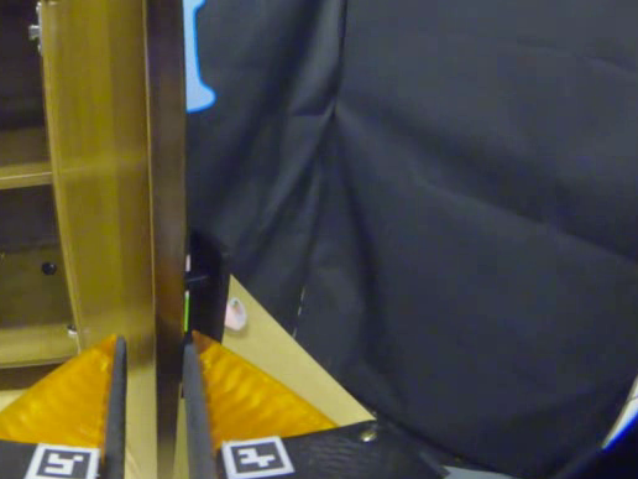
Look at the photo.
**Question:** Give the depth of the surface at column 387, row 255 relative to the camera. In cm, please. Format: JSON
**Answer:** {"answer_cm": 103.9}

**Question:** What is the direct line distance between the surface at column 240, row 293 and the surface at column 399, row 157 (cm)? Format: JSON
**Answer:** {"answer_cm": 51.4}

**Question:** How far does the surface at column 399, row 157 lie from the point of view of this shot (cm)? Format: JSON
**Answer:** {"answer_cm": 94.9}

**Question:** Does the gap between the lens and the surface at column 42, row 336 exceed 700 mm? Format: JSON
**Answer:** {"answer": false}

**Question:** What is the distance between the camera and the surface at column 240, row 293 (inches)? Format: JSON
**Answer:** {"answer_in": 31.6}

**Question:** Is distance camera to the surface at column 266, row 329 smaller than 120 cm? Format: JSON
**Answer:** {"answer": true}

